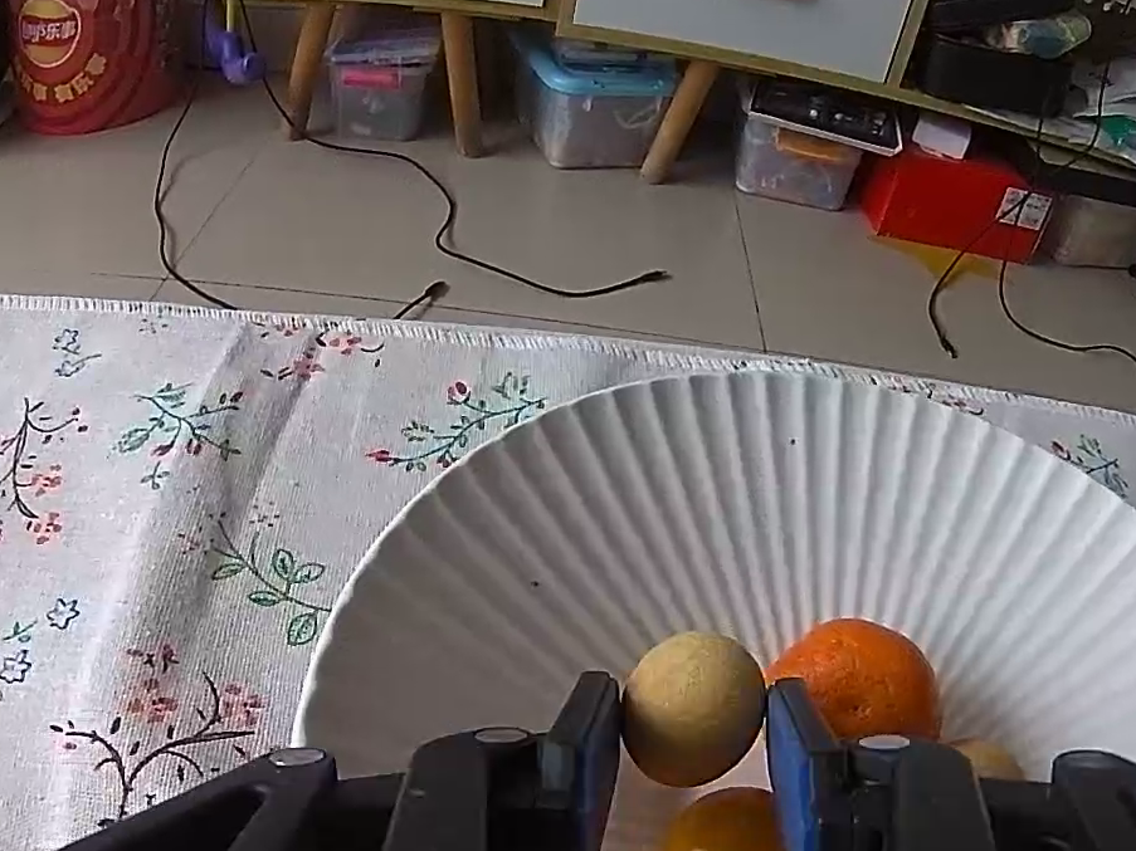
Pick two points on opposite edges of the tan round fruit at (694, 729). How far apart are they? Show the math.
Real size ≈ 2.5 cm
Opposite edges: (694, 631), (694, 787)
Size in the image = 787 - 631 = 156 px
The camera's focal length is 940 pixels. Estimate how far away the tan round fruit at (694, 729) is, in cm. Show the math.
Depth = focal length × real size / size in the image = 940 × 2.5 / 156 = 15.1 cm
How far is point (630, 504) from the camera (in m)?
0.207
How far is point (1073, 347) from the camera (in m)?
1.048
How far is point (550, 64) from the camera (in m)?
1.017
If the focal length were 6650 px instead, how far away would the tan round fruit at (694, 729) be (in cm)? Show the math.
Depth = focal length × real size / size in the image = 6650 × 2.5 / 156 = 106.6 cm
